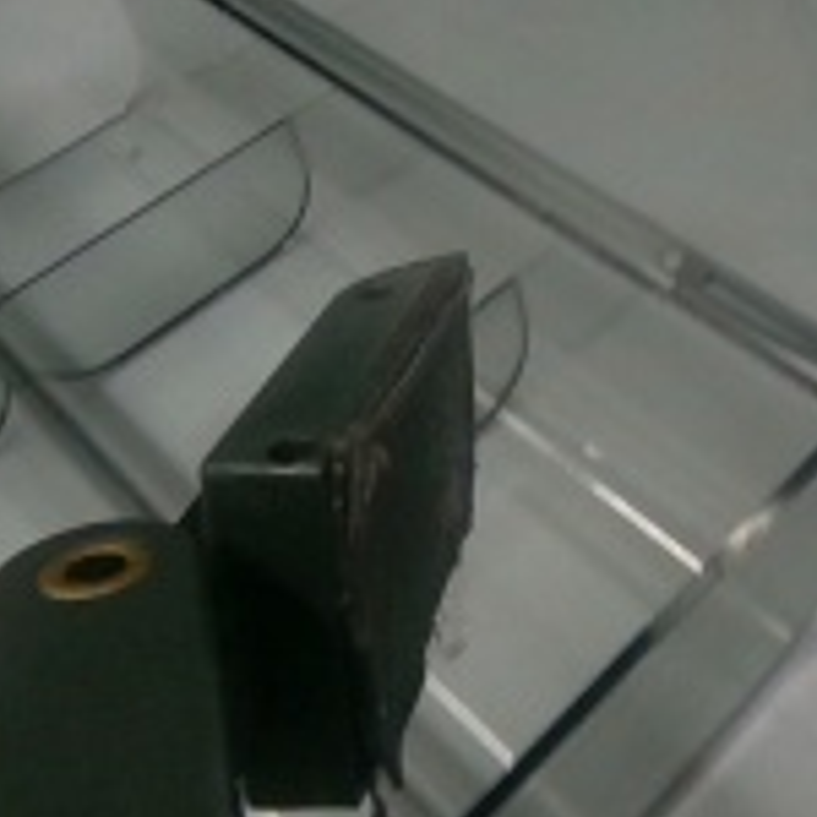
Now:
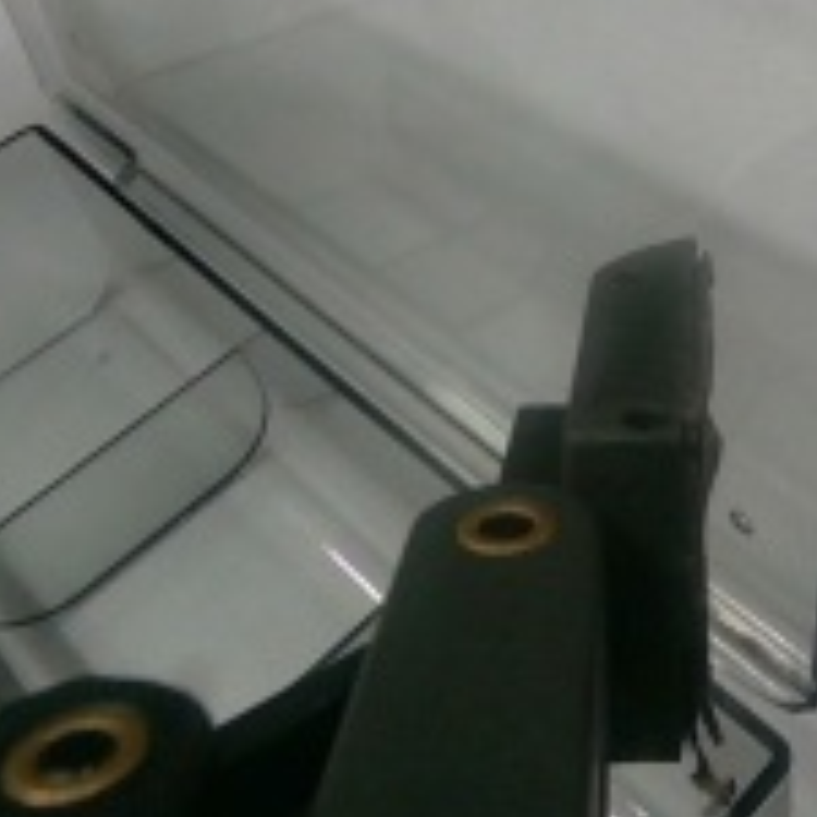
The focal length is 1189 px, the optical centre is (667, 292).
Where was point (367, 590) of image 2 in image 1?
hidden
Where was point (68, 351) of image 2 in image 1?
[99, 147]
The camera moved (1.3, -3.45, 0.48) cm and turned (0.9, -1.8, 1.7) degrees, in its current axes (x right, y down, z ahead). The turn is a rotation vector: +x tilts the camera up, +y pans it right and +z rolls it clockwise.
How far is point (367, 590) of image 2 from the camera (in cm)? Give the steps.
Same point in image 1: hidden, so can't triangulate
Depth by eye ≈ 19.7 cm
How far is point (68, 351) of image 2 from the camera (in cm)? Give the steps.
Same point in image 1: (99, 147)
Lens distortion: small
With the camera's turn undone = (99, 147) rotated by (-0.9, 1.8, -1.7) degrees = (141, 184)
Disparity in y = 184 - 351 = -167 px
Pixels from centre = 184 - 292 = -108 px
Depth = (focal length · move down - pixels from centre · move ahead) / disparity = (1189 · (-3.45) - (-108) · 0.48) / (-167) = (-4102.05 - (-51.84)) / (-167) = -4050.21 / (-167) = 24.3 cm
